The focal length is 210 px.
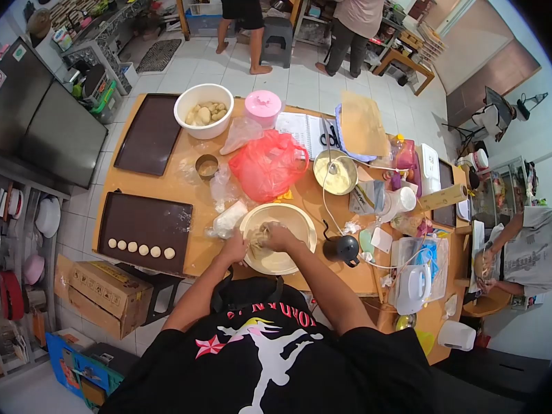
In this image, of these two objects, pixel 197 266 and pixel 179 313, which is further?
pixel 197 266

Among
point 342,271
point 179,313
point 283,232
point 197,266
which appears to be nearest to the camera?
point 179,313

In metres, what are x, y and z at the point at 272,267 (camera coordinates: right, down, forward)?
(-0.010, 0.185, 0.635)

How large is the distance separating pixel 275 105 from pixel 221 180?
31.1 cm

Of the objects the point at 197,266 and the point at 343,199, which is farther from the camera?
the point at 343,199

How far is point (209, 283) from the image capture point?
43.8 centimetres

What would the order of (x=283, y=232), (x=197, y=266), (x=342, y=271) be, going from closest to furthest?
(x=283, y=232), (x=197, y=266), (x=342, y=271)

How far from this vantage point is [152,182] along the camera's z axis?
68.4 cm

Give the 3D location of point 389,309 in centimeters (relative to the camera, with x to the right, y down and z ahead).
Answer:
(47.5, 41.2, 70.9)

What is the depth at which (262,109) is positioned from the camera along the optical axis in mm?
638

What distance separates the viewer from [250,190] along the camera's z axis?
2.222 feet

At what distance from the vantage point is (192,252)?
0.651 m

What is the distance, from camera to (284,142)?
2.394 ft

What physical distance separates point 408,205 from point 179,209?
82.1 centimetres

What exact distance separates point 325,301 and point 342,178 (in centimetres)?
47.7

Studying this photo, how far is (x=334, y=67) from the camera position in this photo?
1729 mm

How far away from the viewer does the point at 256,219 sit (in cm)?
70.6

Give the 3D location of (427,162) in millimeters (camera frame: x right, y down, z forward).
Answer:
(712, -212, 793)

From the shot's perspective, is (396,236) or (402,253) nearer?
(402,253)

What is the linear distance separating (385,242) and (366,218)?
12.7cm

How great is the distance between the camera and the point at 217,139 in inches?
29.66

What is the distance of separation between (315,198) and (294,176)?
0.120 meters

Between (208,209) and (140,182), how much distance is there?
0.296 meters
